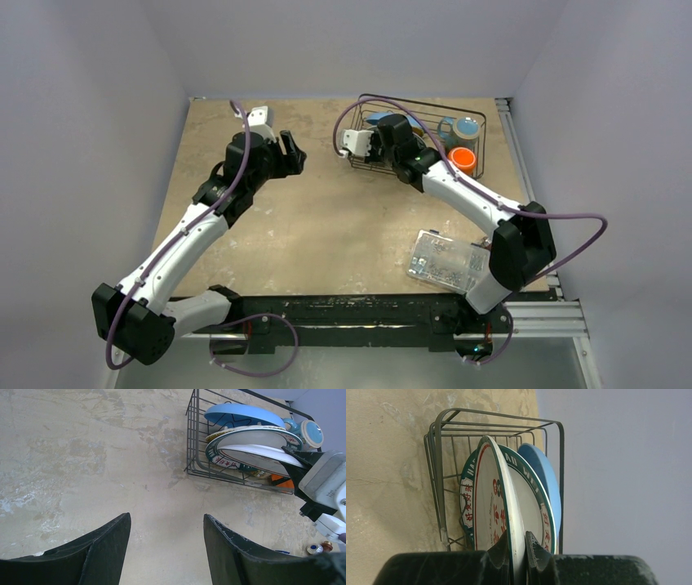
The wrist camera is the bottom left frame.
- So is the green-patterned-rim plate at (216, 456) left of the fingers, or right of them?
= right
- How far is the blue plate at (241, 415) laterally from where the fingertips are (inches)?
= 5.7 right
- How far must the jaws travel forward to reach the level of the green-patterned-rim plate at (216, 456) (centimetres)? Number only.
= 27.9
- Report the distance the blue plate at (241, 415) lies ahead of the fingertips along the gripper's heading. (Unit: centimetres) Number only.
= 27.6
